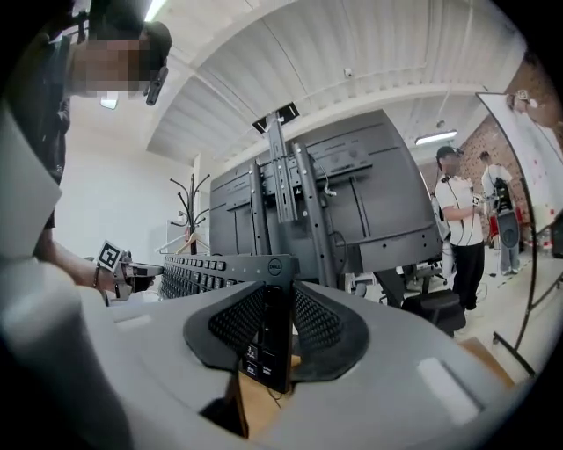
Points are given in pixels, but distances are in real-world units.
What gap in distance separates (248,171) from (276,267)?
2.372 ft

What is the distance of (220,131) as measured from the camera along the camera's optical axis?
1726mm

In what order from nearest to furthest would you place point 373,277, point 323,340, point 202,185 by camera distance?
point 323,340 → point 202,185 → point 373,277

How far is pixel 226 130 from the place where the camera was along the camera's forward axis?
174.0 centimetres

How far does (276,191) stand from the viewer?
20.27 inches

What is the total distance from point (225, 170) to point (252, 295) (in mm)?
2889

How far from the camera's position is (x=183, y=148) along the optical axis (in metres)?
1.802

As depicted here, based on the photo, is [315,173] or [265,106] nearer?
[315,173]

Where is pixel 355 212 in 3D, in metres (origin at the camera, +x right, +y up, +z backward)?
(0.270, 0.037, -0.449)

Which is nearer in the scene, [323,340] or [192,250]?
[323,340]

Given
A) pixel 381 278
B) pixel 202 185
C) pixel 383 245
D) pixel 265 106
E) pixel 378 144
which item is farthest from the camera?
pixel 202 185

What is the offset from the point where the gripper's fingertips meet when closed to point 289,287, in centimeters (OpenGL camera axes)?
(1.4, -0.3, 0.0)

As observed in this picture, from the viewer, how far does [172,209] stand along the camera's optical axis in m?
1.617

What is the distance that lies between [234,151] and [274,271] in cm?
269.1

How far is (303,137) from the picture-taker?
0.600 meters

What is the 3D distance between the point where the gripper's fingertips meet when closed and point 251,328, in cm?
4.0

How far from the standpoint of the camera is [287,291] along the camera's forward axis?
0.349 ft

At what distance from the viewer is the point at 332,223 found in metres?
0.484

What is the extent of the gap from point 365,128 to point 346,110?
1600 mm

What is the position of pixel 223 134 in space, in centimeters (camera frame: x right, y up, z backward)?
(-92.9, 140.1, -180.7)

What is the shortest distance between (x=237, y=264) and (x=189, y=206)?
0.926 m

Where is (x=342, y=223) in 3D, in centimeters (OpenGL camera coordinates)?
(22.5, -0.5, -46.7)

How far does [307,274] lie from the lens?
18.59 inches

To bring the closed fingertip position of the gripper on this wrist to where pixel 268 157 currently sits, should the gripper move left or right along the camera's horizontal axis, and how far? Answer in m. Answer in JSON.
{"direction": "left", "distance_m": 0.064}

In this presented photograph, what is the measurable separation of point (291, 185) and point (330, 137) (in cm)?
31.4

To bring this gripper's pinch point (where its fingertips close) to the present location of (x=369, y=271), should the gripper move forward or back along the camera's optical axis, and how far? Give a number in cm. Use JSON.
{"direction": "forward", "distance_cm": 27.5}

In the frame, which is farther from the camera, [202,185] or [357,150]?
[202,185]
